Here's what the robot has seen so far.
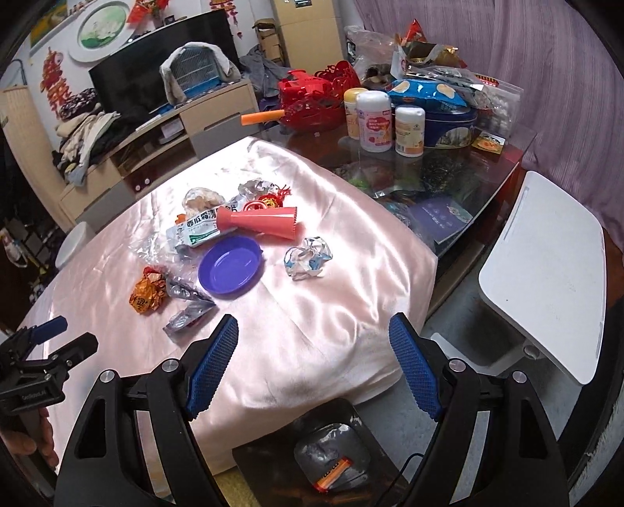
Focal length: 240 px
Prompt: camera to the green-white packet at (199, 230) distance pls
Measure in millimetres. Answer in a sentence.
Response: The distance between the camera and the green-white packet at (199, 230) comes out to 269 mm.

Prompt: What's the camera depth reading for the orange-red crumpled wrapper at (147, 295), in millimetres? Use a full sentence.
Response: The camera is separated from the orange-red crumpled wrapper at (147, 295) by 224 mm.

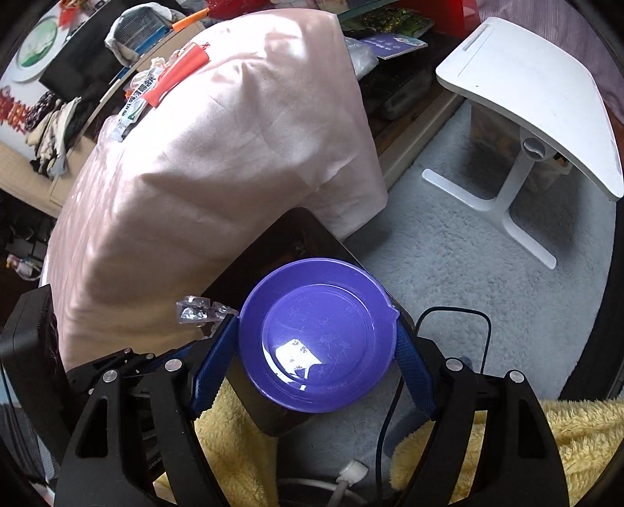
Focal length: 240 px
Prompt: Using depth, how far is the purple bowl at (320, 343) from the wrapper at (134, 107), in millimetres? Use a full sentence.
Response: The purple bowl at (320, 343) and the wrapper at (134, 107) are 343 mm apart.

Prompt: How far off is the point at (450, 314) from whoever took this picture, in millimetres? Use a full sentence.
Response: Looking through the camera, the point at (450, 314) is about 376 mm away.

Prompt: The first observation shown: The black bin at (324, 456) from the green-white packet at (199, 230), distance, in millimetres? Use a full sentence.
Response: The distance separating the black bin at (324, 456) and the green-white packet at (199, 230) is roughly 334 mm.

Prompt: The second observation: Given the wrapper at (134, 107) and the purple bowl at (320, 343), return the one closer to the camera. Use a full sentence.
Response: Of the wrapper at (134, 107) and the purple bowl at (320, 343), nearest the camera position is the purple bowl.

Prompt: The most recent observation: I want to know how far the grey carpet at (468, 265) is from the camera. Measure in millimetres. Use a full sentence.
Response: The range from the camera to the grey carpet at (468, 265) is 386 mm.

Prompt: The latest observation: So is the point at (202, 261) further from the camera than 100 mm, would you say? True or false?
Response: true

